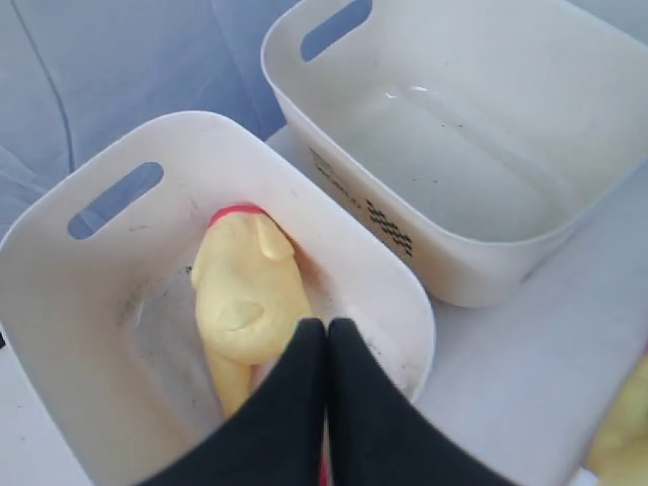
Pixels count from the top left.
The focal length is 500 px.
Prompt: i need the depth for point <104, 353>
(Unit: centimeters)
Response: 34.6 cm

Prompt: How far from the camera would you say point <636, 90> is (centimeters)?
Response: 32.2 cm

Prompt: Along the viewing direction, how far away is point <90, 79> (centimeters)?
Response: 47.8 cm

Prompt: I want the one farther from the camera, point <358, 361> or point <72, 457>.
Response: point <72, 457>

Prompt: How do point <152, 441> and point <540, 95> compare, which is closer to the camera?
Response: point <152, 441>

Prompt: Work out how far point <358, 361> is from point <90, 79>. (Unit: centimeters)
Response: 47.5 cm

